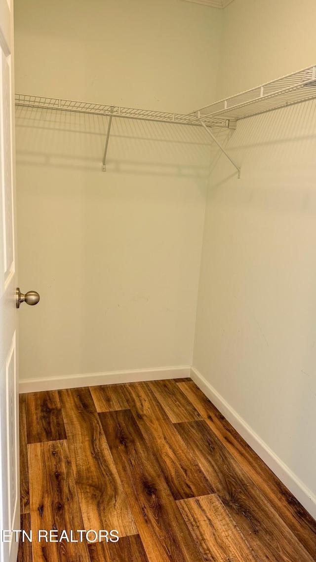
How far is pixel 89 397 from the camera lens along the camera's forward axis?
8.57ft

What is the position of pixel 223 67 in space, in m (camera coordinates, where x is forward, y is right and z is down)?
(2.52, 0.40, -1.28)

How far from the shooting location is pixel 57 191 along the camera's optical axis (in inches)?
95.7

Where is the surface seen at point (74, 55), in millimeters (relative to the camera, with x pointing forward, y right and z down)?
(2311, -461, -1244)

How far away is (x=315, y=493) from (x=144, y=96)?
2247 mm

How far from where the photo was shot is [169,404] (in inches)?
103

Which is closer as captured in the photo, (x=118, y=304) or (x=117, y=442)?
(x=117, y=442)

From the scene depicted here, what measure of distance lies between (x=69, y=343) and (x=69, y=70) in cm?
160

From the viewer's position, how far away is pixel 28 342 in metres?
2.57

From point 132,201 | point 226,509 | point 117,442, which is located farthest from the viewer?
point 132,201

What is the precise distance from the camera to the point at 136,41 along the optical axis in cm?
241

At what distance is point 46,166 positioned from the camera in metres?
2.39

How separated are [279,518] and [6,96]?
6.07 feet

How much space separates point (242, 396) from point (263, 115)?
4.91ft

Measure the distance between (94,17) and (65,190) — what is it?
0.95m

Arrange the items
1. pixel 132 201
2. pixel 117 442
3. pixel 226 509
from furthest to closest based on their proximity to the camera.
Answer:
1. pixel 132 201
2. pixel 117 442
3. pixel 226 509

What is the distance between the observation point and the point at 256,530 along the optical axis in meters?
1.69

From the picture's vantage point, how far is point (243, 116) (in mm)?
2277

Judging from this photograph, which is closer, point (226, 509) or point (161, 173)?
point (226, 509)

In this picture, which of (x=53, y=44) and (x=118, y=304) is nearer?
(x=53, y=44)

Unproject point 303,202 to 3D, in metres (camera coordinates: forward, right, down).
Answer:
(1.82, 0.63, -0.34)

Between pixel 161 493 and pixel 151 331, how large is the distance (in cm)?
116

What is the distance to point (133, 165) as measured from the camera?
8.42 ft
